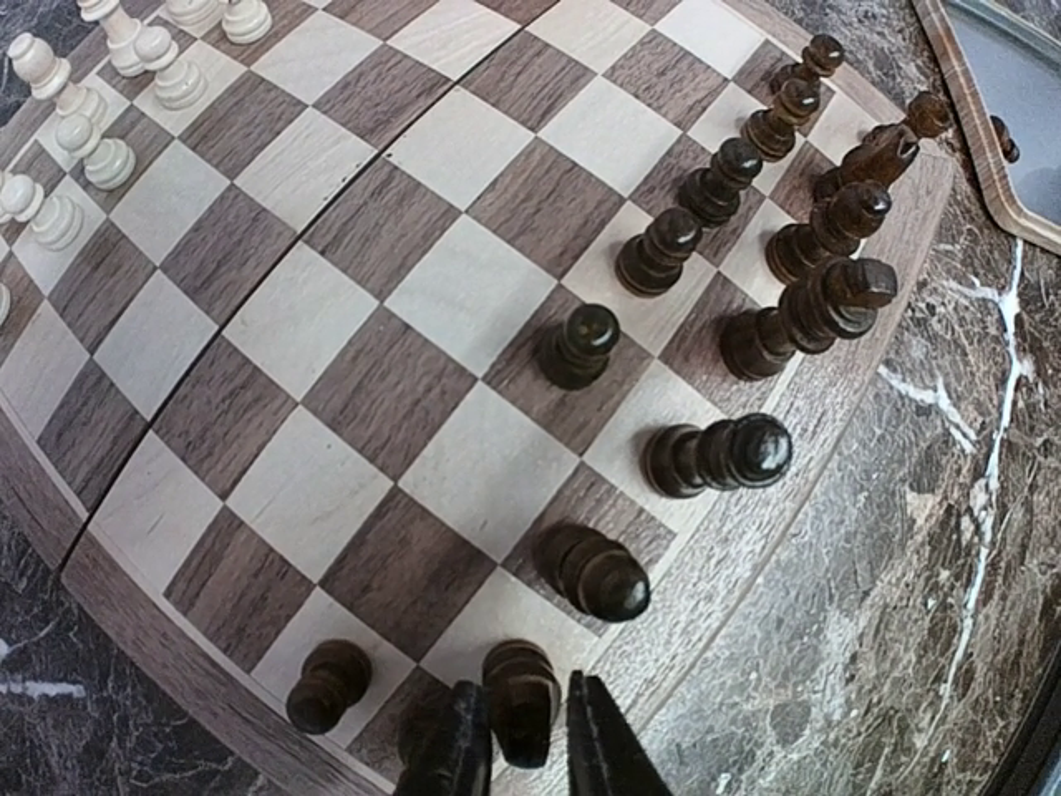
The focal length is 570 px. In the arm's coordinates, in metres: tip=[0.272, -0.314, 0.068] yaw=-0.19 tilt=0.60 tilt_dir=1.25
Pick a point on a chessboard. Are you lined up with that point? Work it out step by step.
Chessboard: at (289, 435)
Going straight down, the gripper lands at: (530, 702)
Gap right in the picture ≈ -0.053 m
Gap up in the picture ≈ 0.052 m
Picture right, in the arm's axes = (cos(yaw), sin(yaw)) = (cos(-0.19), sin(-0.19)) = (0.982, -0.189)
Picture up, in the arm's axes = (-sin(yaw), cos(yaw)) = (0.189, 0.982)
Move = gap right · picture right + gap up · picture up = -0.053 · (0.982, -0.189) + 0.052 · (0.189, 0.982) = (-0.042, 0.061) m
New position = tip + move = (0.272, -0.314) + (-0.042, 0.061) = (0.230, -0.253) m
Distance to move = √((-0.042)² + 0.061²) = 0.074 m
Lined up (within 0.02 m)? 0.074 ≥ 0.02, so no
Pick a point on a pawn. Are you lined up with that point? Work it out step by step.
Pawn: at (337, 670)
Going straight down, the gripper lands at: (530, 702)
Gap right in the picture ≈ -0.039 m
Gap up in the picture ≈ 0.001 m
Picture right, in the arm's axes = (cos(yaw), sin(yaw)) = (cos(-0.19), sin(-0.19)) = (0.982, -0.189)
Picture up, in the arm's axes = (-sin(yaw), cos(yaw)) = (0.189, 0.982)
Move = gap right · picture right + gap up · picture up = -0.039 · (0.982, -0.189) + 0.001 · (0.189, 0.982) = (-0.038, 0.008) m
New position = tip + move = (0.272, -0.314) + (-0.038, 0.008) = (0.234, -0.306) m
Distance to move = √((-0.038)² + 0.008²) = 0.039 m
Lined up (within 0.02 m)? 0.039 ≥ 0.02, so no
